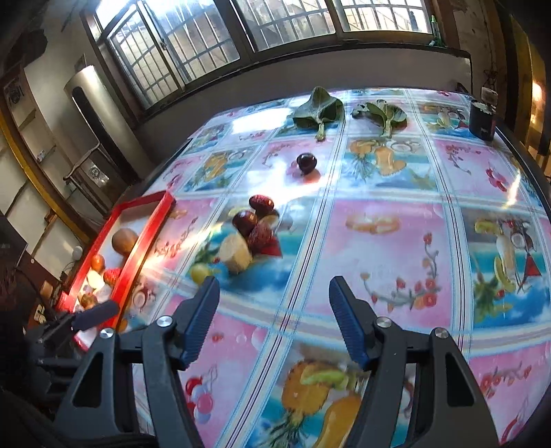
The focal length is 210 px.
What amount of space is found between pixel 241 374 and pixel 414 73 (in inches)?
52.27

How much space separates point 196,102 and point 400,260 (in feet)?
5.265

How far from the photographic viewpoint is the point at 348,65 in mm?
826

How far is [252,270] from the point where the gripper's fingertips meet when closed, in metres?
0.071

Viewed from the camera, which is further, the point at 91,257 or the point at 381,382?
the point at 91,257

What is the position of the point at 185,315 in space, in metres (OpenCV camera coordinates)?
(-0.037, 0.037, 0.079)

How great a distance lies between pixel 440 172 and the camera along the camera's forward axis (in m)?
0.190

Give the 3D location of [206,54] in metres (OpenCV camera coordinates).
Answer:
(-0.508, -1.312, 1.159)

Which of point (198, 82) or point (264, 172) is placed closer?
point (264, 172)

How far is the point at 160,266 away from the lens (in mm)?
248

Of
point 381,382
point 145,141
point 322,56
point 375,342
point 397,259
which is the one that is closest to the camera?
point 381,382

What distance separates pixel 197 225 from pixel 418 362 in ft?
0.911

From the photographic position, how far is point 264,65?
3.180 ft

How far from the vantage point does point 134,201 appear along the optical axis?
36.6cm

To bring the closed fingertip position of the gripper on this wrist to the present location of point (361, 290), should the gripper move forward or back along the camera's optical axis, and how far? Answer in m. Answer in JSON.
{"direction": "forward", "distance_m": 0.020}

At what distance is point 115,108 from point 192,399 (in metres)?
2.143

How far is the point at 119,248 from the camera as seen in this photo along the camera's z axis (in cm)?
25.9

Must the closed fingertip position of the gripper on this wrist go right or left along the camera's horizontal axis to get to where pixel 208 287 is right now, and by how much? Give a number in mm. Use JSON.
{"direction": "left", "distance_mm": 33}

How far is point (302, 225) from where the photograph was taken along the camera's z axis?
0.213 metres

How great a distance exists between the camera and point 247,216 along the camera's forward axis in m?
0.217

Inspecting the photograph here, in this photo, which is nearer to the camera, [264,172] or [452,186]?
[452,186]

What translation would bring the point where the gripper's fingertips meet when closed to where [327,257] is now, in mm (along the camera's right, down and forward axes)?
(46, -10, 50)

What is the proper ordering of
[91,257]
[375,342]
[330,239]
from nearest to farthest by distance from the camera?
[375,342] < [330,239] < [91,257]

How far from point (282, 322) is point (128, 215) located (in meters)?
0.402

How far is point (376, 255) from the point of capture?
0.163 metres

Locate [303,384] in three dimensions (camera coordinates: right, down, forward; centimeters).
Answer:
(2.1, 11.0, 11.7)

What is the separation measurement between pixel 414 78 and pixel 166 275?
1316mm
